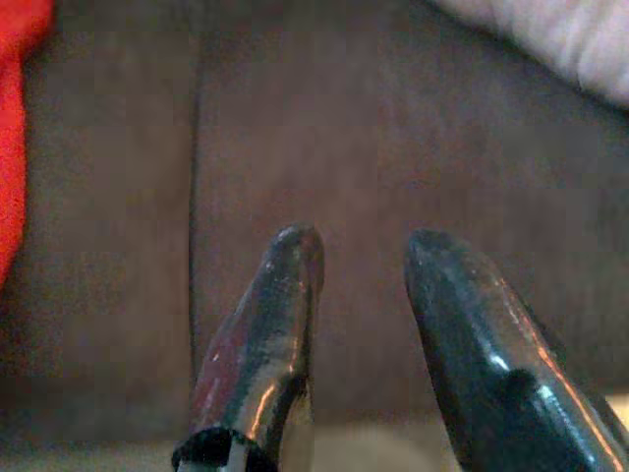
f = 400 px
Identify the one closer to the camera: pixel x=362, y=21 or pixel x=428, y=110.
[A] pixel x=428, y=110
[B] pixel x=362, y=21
A

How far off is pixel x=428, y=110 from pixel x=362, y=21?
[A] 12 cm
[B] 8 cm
A

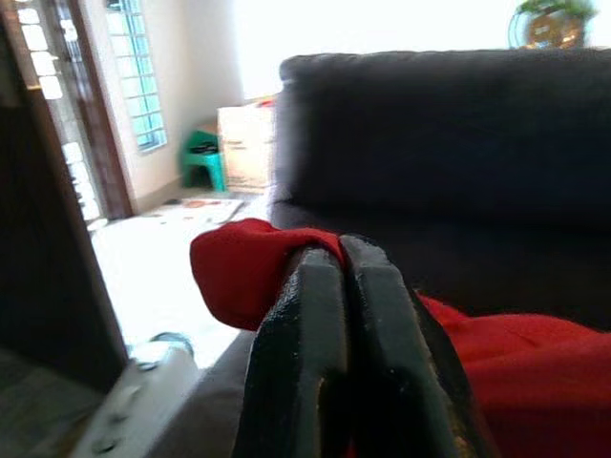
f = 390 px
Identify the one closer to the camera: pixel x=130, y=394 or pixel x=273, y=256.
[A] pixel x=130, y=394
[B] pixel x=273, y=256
B

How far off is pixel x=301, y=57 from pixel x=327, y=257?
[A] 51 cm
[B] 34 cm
A

